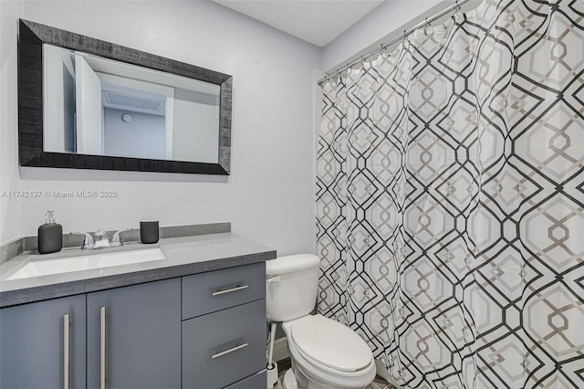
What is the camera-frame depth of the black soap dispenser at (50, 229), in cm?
119.1
